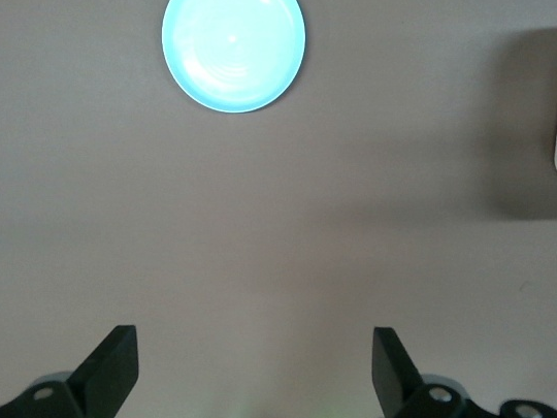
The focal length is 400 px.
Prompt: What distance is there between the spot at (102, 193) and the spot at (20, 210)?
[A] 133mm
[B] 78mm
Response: [A] 133mm

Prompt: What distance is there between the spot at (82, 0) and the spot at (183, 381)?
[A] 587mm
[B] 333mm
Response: [A] 587mm

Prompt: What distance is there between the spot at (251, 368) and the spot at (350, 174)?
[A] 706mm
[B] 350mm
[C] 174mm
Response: [B] 350mm

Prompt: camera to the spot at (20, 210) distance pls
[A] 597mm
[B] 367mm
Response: [A] 597mm

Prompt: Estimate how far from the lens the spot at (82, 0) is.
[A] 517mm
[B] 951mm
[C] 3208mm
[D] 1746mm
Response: [A] 517mm

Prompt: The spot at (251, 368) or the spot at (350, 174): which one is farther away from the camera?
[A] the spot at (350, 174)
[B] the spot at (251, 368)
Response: [B] the spot at (251, 368)

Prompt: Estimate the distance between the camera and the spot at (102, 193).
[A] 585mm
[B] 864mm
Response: [A] 585mm

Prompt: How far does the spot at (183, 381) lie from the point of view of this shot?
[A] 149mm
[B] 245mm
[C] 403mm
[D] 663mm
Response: [D] 663mm

